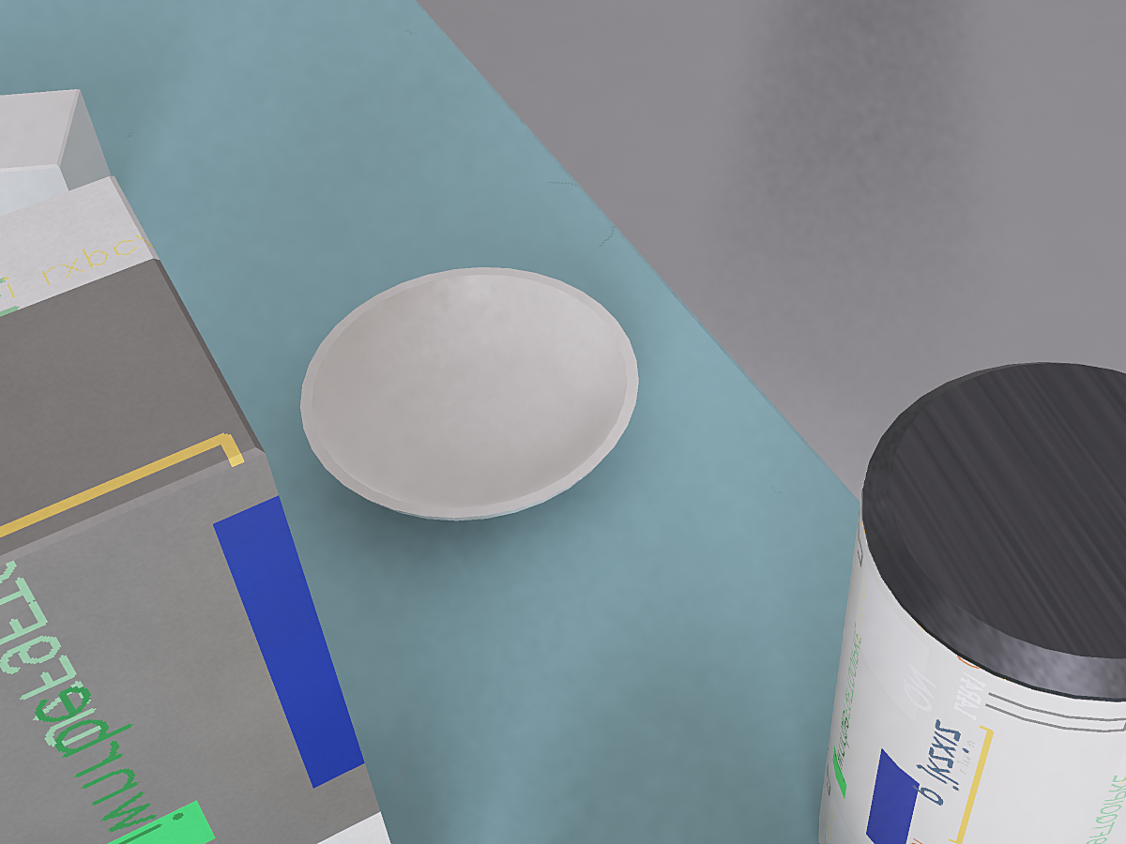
Distance of the bowl at x=469, y=393 from the lens in centimetres? A rough figure will do.
Around 42 cm.
When you look at this photo, can you tell me which of the two, the point at x=51, y=733 or the point at x=423, y=337, is positioned farther away from the camera that took it?
Looks like the point at x=423, y=337.
The point at x=423, y=337 to the bowl at x=469, y=393, how far in centimetres? A rough figure will do.
Close to 2 cm.
